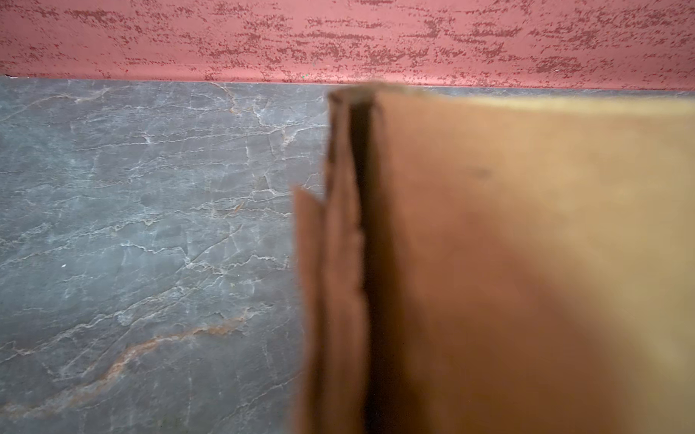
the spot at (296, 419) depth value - 0.14 m
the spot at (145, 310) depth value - 0.17 m
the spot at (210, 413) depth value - 0.14 m
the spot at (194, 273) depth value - 0.18 m
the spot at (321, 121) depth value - 0.27 m
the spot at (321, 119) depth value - 0.27 m
